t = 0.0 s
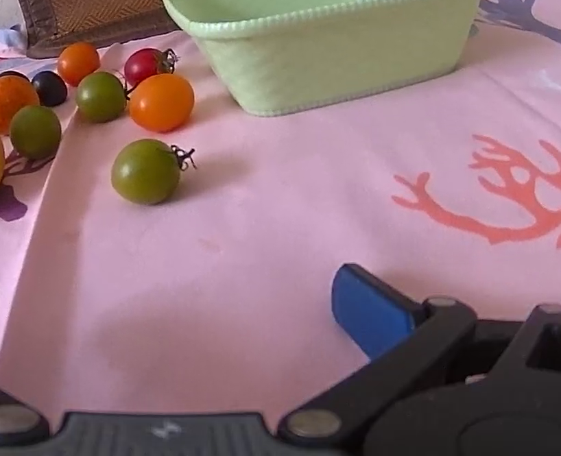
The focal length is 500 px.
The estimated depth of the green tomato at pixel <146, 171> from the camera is 19.4 cm.
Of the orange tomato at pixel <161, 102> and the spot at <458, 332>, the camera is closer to the spot at <458, 332>.
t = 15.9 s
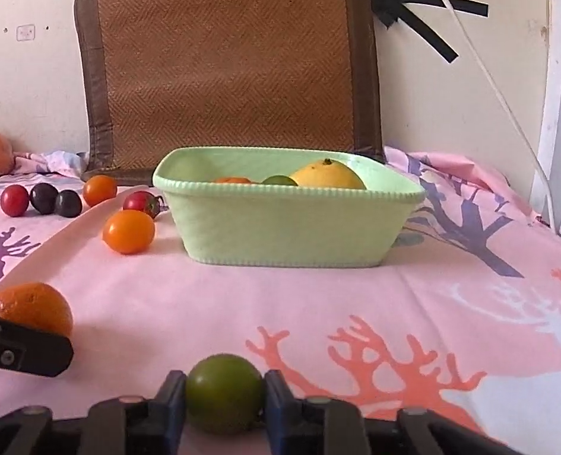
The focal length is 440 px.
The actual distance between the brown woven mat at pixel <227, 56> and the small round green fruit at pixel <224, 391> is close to 48.6 cm.
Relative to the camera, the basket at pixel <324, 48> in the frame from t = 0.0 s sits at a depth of 22.4 cm.
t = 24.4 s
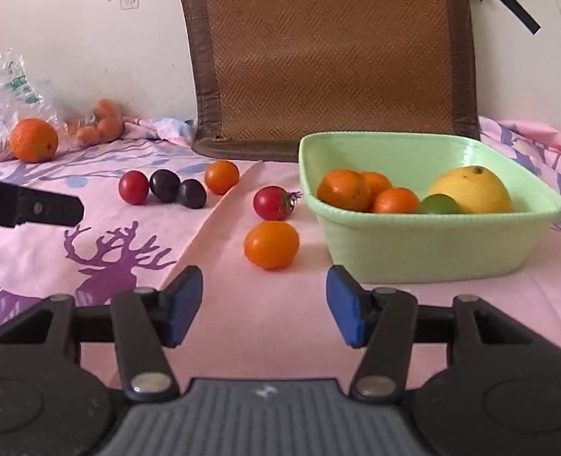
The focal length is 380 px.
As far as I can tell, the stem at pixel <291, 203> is 29.0 cm from the camera.
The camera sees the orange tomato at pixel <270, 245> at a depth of 23.0 cm.
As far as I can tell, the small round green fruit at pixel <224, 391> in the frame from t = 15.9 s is 12.5 cm from the camera.
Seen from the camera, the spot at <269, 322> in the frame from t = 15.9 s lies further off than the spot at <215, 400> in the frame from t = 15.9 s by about 8.9 cm.
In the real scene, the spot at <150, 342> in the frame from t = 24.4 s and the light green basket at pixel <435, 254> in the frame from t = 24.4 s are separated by 17.1 cm, point to point.
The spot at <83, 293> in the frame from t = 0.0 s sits 16.8 cm from the camera.
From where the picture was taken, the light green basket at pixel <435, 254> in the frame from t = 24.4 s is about 20.1 cm away.
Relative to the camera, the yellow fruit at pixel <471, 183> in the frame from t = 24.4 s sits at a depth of 21.2 cm.
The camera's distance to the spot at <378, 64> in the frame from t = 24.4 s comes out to 43.8 cm.
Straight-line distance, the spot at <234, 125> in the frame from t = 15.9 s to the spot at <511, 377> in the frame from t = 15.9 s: 45.4 cm.
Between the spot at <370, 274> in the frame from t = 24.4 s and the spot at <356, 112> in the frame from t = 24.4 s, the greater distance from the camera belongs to the spot at <356, 112> in the frame from t = 24.4 s.
